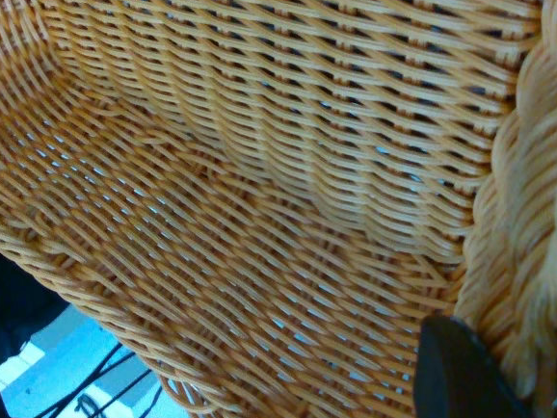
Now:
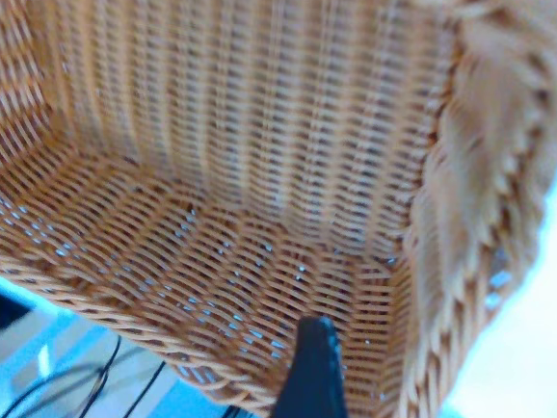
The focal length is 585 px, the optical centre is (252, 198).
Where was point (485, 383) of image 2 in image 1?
out of view
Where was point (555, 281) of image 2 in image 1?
out of view
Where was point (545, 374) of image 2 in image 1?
out of view
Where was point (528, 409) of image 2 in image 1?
out of view
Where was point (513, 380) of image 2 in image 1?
out of view
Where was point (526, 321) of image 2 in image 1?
out of view
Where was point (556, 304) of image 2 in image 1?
out of view
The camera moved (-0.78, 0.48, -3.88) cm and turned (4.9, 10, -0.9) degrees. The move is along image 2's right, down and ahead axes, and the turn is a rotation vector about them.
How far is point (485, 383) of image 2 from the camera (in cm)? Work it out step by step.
In image 1: out of view, so can't triangulate
Depth by eye ≈ 38.2 cm
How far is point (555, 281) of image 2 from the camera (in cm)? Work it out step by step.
In image 1: out of view, so can't triangulate
Depth by eye ≈ 32.9 cm
